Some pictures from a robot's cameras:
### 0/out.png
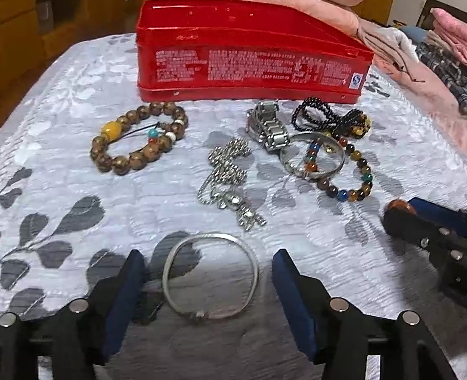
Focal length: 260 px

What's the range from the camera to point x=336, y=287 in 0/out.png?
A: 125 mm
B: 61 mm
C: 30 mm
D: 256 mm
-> A
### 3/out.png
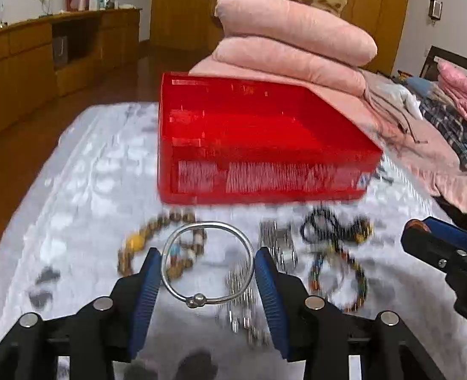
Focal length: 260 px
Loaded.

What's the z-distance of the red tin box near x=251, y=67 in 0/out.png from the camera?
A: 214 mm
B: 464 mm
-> A
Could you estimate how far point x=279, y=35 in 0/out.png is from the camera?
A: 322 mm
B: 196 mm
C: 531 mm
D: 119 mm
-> B
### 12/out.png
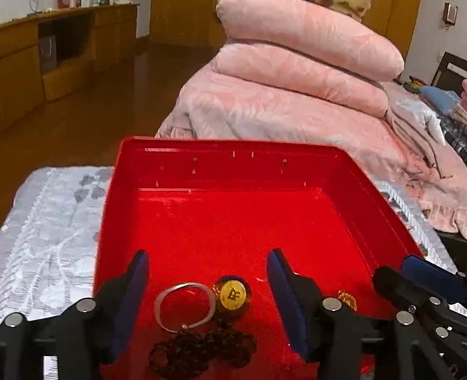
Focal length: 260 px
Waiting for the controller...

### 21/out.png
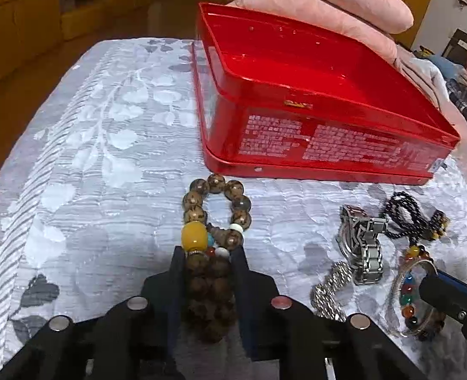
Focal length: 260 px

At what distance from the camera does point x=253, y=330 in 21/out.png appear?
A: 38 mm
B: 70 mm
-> B
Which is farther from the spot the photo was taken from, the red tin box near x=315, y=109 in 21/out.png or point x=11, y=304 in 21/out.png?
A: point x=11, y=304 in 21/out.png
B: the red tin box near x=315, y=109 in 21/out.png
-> B
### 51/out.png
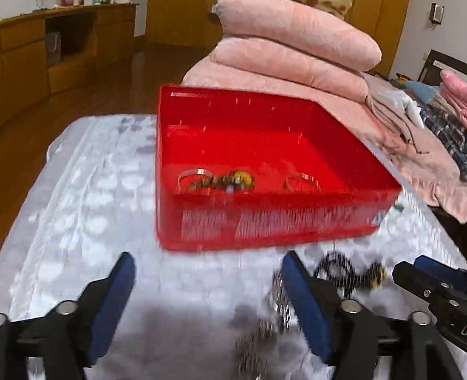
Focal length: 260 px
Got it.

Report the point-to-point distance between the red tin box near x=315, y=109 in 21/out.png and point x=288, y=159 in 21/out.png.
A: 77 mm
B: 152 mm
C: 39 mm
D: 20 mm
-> C
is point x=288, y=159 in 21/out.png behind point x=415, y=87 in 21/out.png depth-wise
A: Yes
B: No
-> B
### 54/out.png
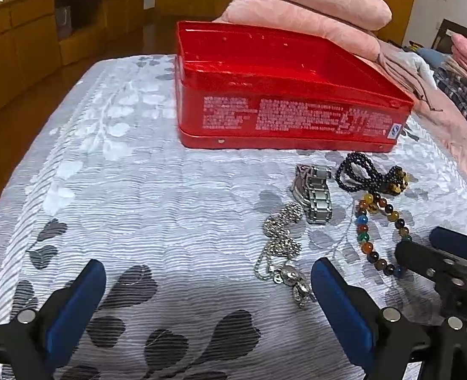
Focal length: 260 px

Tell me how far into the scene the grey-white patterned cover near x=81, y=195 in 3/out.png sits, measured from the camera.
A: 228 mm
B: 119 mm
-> A
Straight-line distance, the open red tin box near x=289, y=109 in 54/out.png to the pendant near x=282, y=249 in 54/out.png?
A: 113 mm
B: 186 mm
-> A
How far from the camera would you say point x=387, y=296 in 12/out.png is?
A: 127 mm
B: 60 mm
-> A
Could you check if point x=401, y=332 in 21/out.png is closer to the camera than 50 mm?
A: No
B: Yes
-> A
